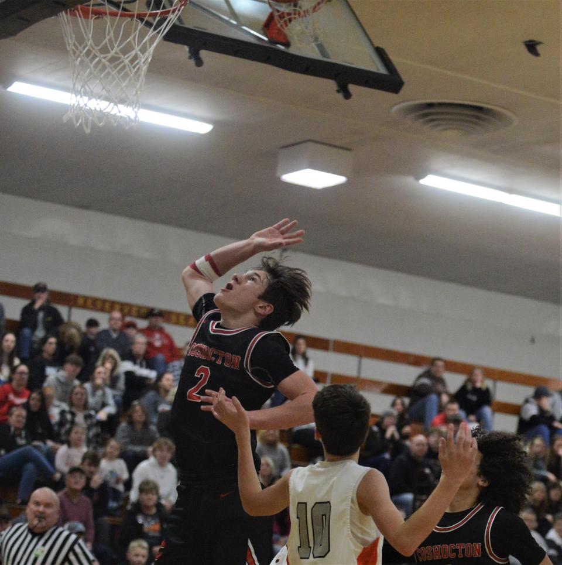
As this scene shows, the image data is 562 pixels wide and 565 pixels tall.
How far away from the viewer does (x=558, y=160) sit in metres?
11.3

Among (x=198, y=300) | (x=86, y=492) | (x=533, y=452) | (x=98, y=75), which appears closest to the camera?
(x=198, y=300)

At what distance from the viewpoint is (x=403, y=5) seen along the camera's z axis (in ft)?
25.3

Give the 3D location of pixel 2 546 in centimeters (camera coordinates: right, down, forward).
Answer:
(-223, 211, 816)

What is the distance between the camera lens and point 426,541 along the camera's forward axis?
4426mm

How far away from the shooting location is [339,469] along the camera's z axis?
3.91m

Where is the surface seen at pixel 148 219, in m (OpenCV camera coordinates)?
(-2.21, -1.06, 17.11)

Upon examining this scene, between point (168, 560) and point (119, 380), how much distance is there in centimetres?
939

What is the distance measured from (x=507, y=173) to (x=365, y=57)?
496 cm

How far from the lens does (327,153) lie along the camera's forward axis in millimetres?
11664

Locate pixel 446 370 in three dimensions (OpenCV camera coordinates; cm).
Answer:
(319, 170, 1964)

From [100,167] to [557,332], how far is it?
11.0 m

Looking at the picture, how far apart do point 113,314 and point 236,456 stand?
1015 centimetres

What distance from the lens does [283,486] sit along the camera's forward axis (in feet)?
13.3

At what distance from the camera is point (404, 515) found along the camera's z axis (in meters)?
12.9

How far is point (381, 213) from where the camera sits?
14516mm

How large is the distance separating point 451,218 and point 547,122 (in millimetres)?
4386

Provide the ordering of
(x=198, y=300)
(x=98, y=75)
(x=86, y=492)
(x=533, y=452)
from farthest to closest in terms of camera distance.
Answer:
(x=533, y=452)
(x=86, y=492)
(x=98, y=75)
(x=198, y=300)

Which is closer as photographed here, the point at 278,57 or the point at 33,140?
the point at 278,57

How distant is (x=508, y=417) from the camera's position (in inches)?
795

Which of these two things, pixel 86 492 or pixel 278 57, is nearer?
pixel 278 57

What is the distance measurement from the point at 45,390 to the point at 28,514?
4.39 metres

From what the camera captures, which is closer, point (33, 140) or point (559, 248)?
point (33, 140)
